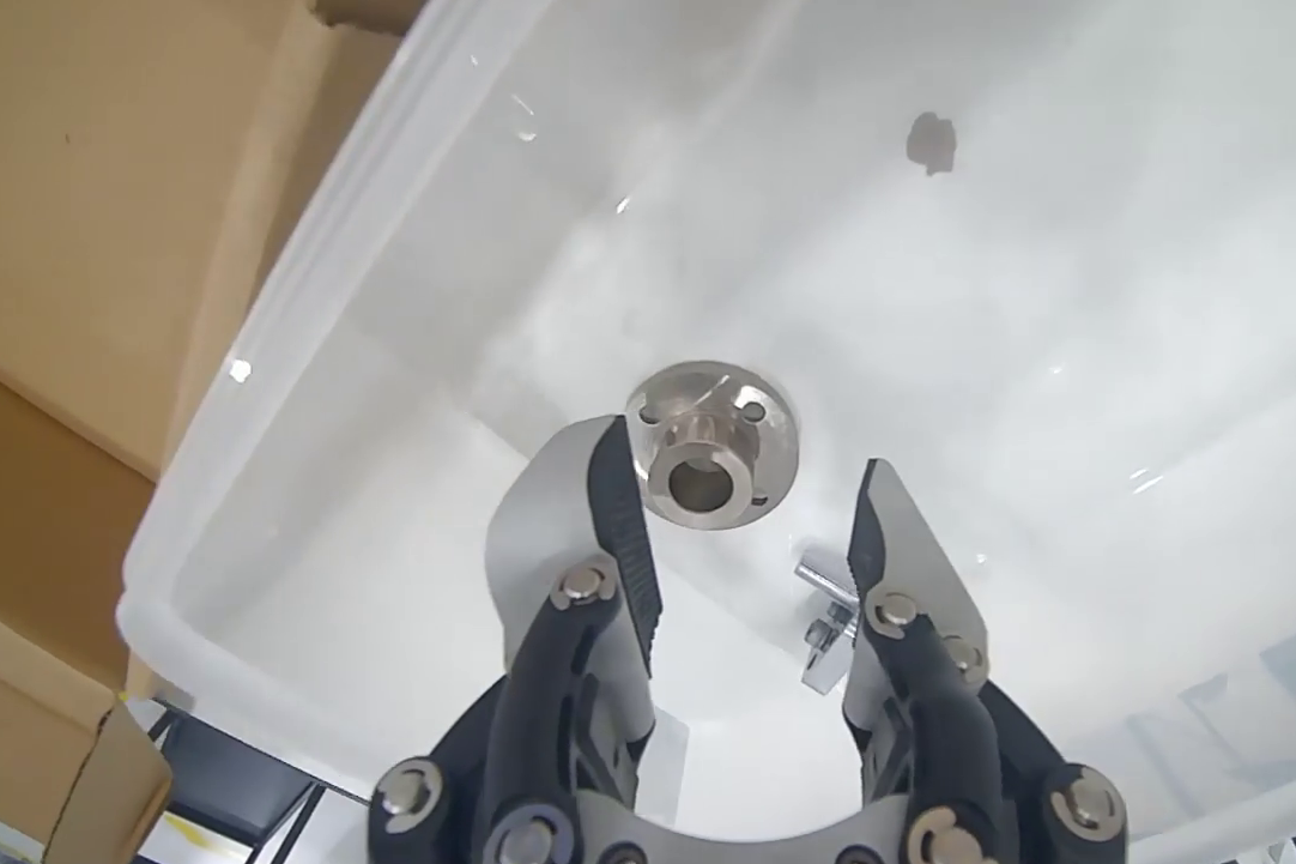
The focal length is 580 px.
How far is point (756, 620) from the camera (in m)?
0.221
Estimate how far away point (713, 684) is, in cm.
24.5
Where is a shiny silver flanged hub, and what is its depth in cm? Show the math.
Location: (714, 436)
Opposite edges: (699, 361), (732, 527)
Size in the image = √((732 − 699)² + (527 − 361)²) = 169 px
Real size ≈ 4.9 cm
Depth = focal length × real size ÷ size in the image = 580 × 4.9 ÷ 169 = 16.8 cm
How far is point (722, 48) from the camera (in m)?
0.122
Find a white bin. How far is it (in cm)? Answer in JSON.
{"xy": [1172, 357], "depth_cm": 15.5}
